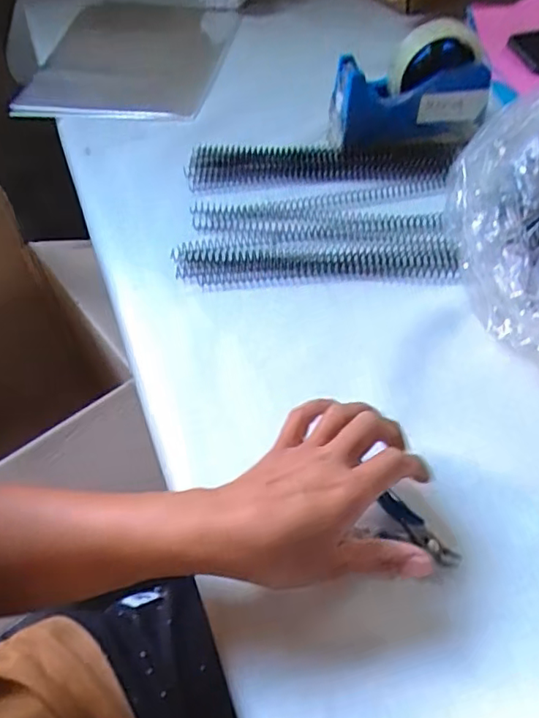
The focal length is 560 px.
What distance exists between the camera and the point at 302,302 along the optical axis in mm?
492

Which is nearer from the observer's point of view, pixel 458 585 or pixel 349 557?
pixel 349 557

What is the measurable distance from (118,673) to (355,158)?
0.525m

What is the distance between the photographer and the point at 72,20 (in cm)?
84.0

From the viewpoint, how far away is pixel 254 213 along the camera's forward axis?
55.6cm

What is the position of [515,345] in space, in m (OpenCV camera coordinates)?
(0.197, -0.011, 0.454)

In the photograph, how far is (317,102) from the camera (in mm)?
739

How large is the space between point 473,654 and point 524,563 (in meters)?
0.067

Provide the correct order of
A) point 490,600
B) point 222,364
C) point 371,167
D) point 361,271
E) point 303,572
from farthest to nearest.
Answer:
point 371,167 → point 361,271 → point 222,364 → point 490,600 → point 303,572

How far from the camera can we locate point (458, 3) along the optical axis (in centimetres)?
83.7

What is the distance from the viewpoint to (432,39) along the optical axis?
1.810 feet

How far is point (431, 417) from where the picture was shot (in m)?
0.412

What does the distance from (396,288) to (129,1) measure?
723 mm

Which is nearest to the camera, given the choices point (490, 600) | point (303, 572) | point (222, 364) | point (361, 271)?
point (303, 572)

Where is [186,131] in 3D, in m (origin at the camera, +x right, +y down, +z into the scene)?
(-0.102, -0.278, 0.687)

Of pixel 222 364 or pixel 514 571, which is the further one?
pixel 222 364

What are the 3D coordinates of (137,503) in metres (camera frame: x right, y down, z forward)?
(-0.074, 0.082, 0.319)

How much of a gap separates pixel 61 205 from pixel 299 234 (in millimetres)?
810

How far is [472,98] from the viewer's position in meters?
0.595

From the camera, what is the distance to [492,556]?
35.7 centimetres

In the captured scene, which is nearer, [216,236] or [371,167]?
[216,236]

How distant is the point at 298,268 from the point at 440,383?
168mm

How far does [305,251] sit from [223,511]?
0.290m
